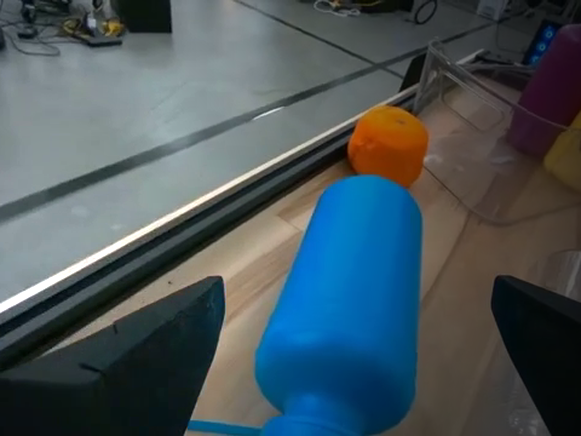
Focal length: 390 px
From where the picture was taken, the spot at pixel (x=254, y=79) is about 2.35 m away.
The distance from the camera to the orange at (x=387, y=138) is 0.33 m.
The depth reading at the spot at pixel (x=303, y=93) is 2.29 m.
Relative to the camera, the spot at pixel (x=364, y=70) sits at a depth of 2.69 m.
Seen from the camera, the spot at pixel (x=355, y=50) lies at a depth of 2.85 m.
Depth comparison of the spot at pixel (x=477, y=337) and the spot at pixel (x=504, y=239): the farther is the spot at pixel (x=504, y=239).
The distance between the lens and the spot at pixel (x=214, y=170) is 1.67 m.
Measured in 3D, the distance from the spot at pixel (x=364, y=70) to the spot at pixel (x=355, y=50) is 0.26 m.
